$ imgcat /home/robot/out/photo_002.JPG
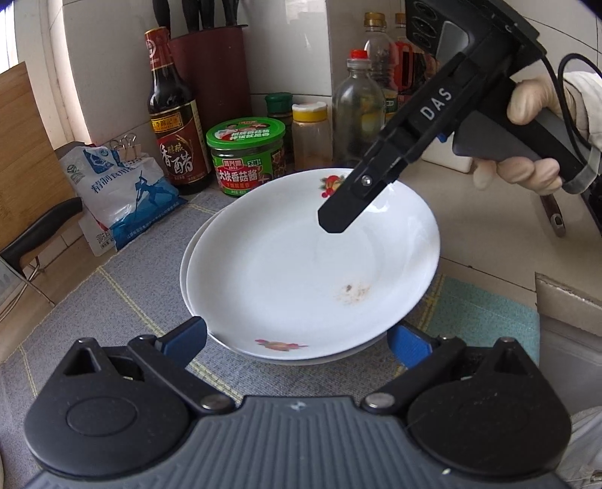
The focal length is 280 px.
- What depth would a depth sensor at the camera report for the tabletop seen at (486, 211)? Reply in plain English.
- Relative to the camera, the tabletop seen at (486, 211) sits at a depth of 30.0 centimeters.
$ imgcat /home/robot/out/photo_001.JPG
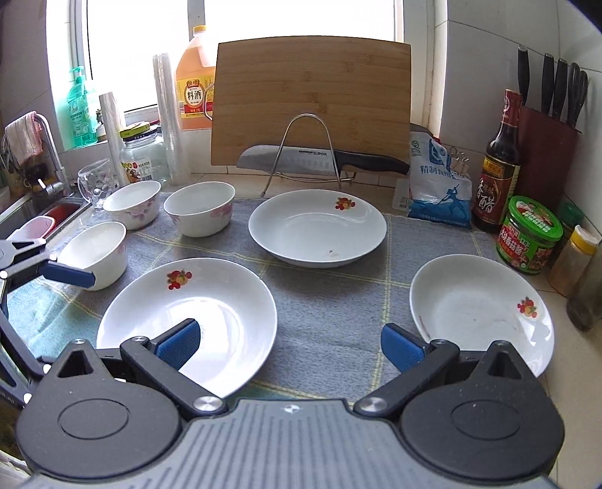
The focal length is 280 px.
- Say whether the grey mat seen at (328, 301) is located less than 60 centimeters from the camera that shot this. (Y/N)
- Y.
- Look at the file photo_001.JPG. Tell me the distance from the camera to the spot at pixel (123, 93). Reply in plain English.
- The estimated depth of the spot at pixel (123, 93) from the camera is 67.3 centimeters.
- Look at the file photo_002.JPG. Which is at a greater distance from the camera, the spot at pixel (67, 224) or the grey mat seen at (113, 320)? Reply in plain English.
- Given the spot at pixel (67, 224) and the grey mat seen at (113, 320), the farther one from the lens is the spot at pixel (67, 224).
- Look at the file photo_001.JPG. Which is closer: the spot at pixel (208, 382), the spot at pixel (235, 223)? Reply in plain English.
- The nearer to the camera, of the spot at pixel (208, 382) and the spot at pixel (235, 223), is the spot at pixel (208, 382).
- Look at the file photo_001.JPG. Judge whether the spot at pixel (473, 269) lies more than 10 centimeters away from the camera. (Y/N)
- Y.
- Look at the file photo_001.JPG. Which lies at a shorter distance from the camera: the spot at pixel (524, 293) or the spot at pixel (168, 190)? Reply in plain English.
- Comparing the spot at pixel (524, 293) with the spot at pixel (168, 190), the nearer to the camera is the spot at pixel (524, 293).
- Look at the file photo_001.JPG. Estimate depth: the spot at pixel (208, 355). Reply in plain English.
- The z-distance from the camera to the spot at pixel (208, 355) is 24.1 centimeters.
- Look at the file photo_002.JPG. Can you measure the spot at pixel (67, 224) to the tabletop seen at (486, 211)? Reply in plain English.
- Straight-line distance, the spot at pixel (67, 224) to the tabletop seen at (486, 211): 52.4 centimeters.
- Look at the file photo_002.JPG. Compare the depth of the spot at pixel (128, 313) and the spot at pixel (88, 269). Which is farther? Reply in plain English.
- Between the spot at pixel (88, 269) and the spot at pixel (128, 313), the one that lies farther from the camera is the spot at pixel (88, 269).
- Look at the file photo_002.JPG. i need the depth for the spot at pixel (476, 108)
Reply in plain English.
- In camera coordinates, the spot at pixel (476, 108) has a depth of 13.1 centimeters.
